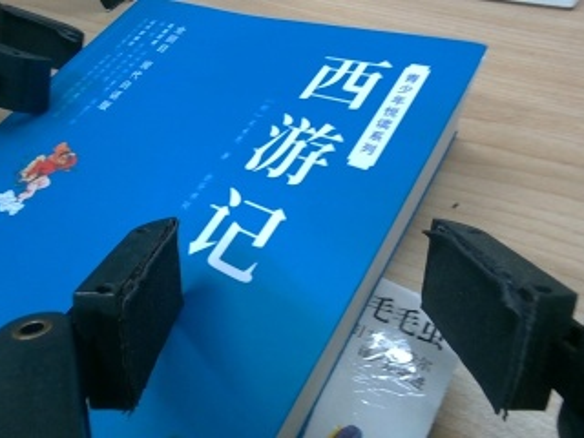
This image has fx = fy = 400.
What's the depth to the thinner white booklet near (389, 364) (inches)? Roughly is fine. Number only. 5
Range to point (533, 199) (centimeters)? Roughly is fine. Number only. 15
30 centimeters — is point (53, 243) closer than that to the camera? yes
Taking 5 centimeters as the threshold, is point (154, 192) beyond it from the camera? yes
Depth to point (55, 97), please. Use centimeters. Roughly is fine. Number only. 16
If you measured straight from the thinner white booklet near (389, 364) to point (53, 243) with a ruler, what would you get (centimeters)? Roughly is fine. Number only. 10
